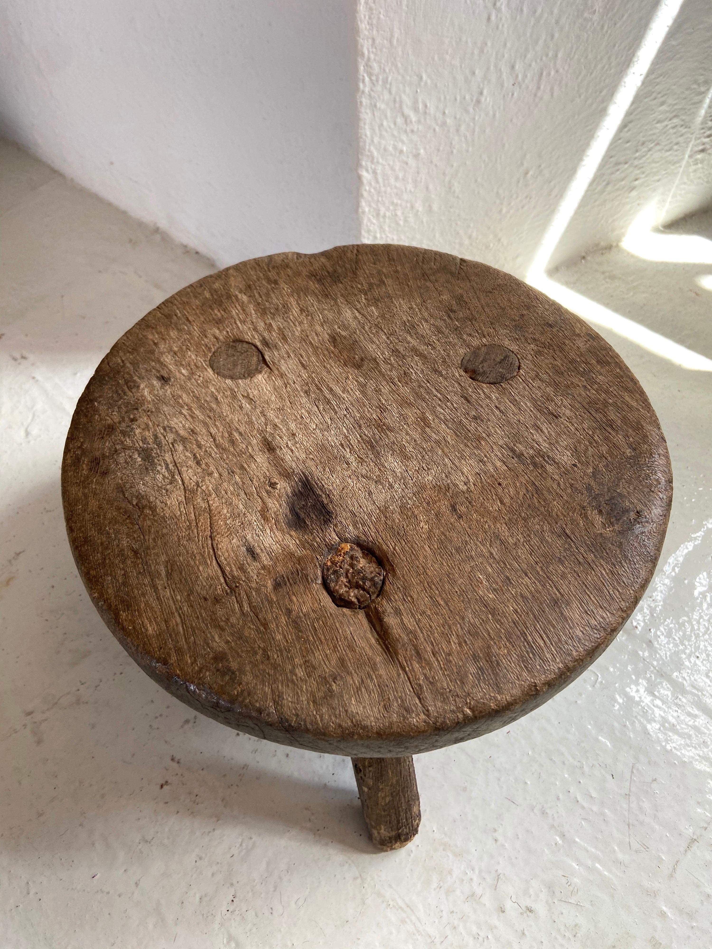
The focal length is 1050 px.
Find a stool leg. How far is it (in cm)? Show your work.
Location: (388, 800)
Edges: (380, 758), (398, 847)
Size in pixels = √((398 - 380)² + (847 - 758)²) = 91 px
Physical size ≈ 6.0 cm
Depth = focal length × physical size / size in pixels = 1050 × 6.0 / 91 = 69.2 cm
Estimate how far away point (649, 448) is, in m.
0.636
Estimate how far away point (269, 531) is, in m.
0.607
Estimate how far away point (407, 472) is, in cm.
63.4
